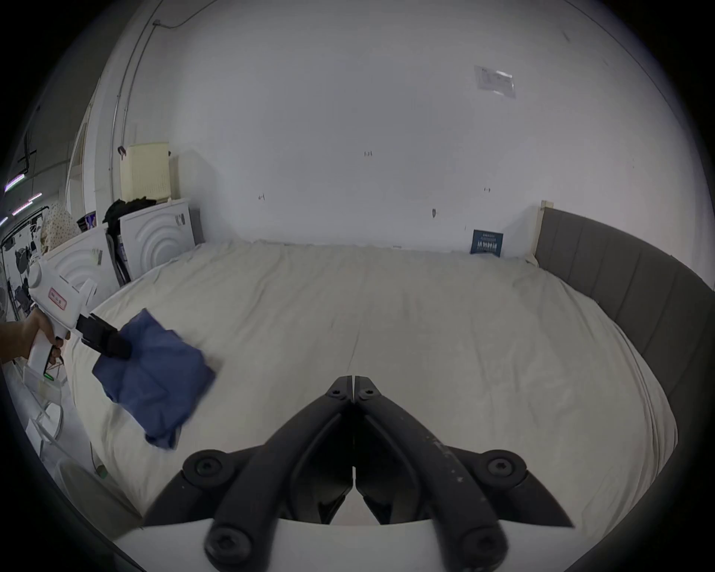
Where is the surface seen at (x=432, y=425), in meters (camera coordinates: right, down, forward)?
(0.105, 0.195, 0.243)

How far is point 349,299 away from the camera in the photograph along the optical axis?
0.540 m

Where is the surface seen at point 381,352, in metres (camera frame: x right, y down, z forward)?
(0.044, 0.121, 0.376)

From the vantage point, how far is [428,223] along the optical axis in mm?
1011

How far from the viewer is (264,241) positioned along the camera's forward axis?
1.090 m

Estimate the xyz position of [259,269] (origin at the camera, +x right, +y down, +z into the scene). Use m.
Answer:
(-0.365, -0.065, 0.731)

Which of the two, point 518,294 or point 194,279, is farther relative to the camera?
point 194,279

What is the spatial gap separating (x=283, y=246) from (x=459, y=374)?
3.162 feet

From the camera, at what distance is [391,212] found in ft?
3.376

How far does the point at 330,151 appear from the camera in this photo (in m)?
0.940

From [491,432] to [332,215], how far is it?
1.107 metres

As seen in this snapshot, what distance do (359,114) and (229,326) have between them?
107.5cm

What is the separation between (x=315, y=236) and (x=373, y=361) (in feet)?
3.102

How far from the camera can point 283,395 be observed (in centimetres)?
28.8

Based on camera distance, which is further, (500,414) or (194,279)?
(194,279)

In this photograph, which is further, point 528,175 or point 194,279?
point 528,175

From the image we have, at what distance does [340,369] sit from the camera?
340mm

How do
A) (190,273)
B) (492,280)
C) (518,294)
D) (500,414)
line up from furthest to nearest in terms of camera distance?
(190,273) → (492,280) → (518,294) → (500,414)

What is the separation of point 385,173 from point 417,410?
3.295ft

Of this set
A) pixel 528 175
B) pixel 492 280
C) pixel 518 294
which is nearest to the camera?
pixel 518 294

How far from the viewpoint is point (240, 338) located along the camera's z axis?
393 millimetres

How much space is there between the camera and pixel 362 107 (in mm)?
806
